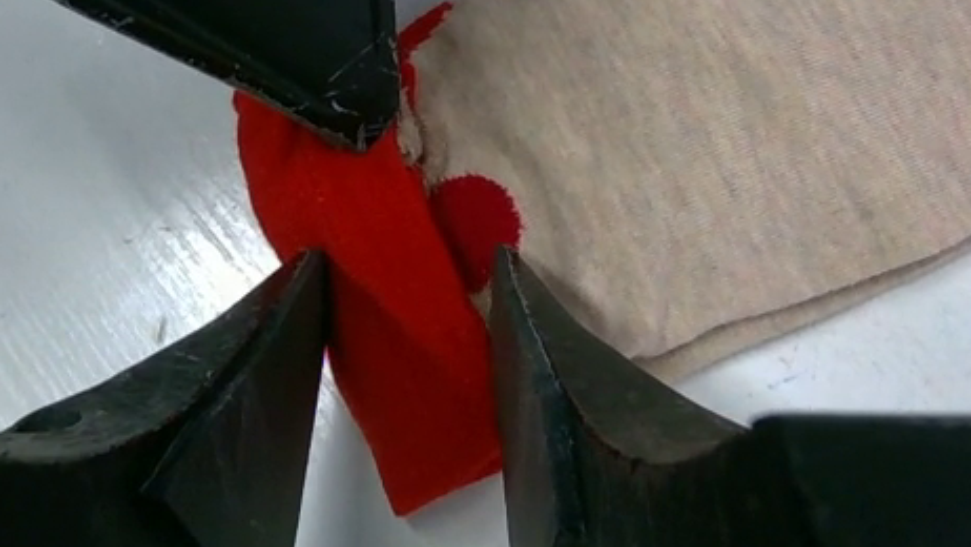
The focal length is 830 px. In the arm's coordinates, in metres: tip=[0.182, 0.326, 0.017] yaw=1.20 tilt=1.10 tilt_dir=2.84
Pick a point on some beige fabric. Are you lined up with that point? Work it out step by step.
Beige fabric: pixel (757, 99)
Where the gripper would land if lowered vertically: (405, 272)
Gap right in the image ≈ 0.066 m
Gap up in the image ≈ 0.034 m
Image right, in the arm's axes = (cos(yaw), sin(yaw)) = (cos(1.20), sin(1.20)) = (0.362, 0.932)
Image up, in the arm's axes = (-sin(yaw), cos(yaw)) = (-0.932, 0.362)
Move = gap right × image right + gap up × image up = 0.066 × (0.362, 0.932) + 0.034 × (-0.932, 0.362) = (-0.008, 0.074) m
Target = tip + move = (0.182, 0.326) + (-0.008, 0.074) = (0.174, 0.400) m
Length of the move = √((-0.008)² + 0.074²) = 0.074 m
Lined up (within 0.02 m)? 0.074 ≥ 0.02, so no
